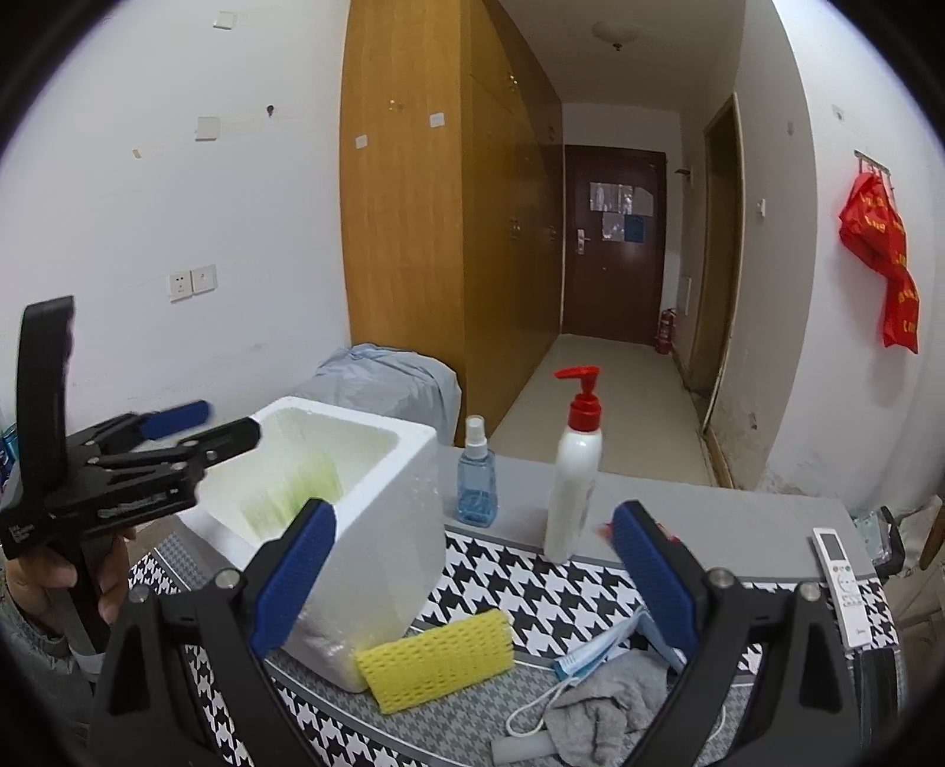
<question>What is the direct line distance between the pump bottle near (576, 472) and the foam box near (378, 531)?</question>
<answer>I get 16.7 centimetres.</answer>
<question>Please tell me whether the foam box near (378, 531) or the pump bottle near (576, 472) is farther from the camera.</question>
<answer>My answer is the pump bottle.</answer>
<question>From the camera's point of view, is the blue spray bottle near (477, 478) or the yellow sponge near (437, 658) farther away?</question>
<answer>The blue spray bottle.</answer>
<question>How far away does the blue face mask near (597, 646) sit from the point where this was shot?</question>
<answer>Depth: 22.4 centimetres.</answer>
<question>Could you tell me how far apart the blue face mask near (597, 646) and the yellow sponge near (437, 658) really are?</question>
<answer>Best guess: 12.4 centimetres.</answer>
